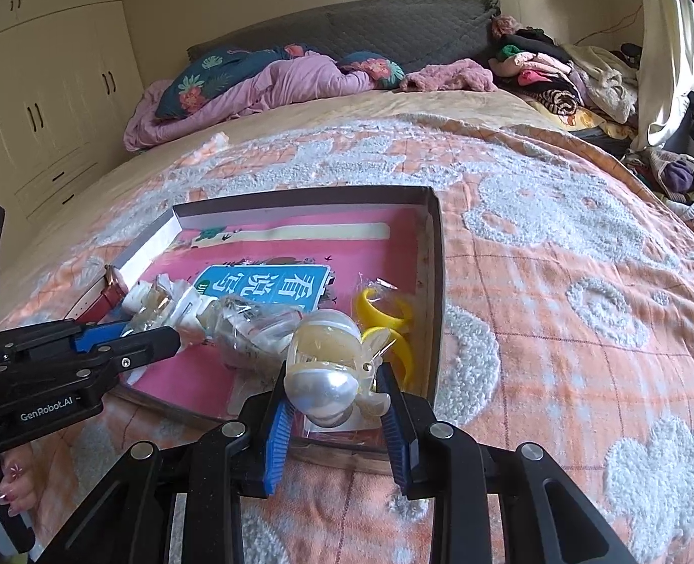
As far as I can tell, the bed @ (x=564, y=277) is 0.198 m from the camera.
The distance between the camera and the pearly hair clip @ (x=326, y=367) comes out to 0.093 m.
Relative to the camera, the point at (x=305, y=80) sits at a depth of 1.185 m.
